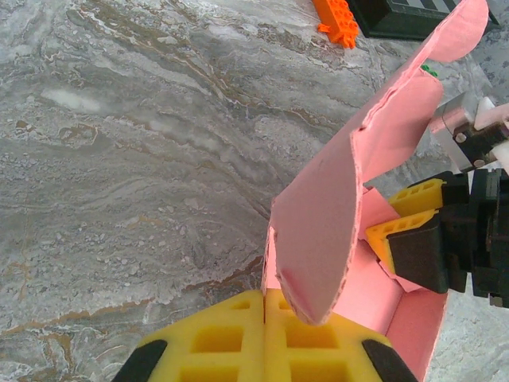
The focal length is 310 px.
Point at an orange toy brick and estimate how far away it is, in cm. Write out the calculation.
Position in the image: (339, 25)
Opposite edges: (320, 24), (356, 24)
Span in pixels = 356 − 320 = 36 px
Actual span ≈ 4.3 cm
Depth = focal length × actual span ÷ span in pixels = 310 × 4.3 ÷ 36 = 37.0 cm
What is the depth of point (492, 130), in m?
0.176
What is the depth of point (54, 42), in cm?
21.3
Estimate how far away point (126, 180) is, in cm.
20.4
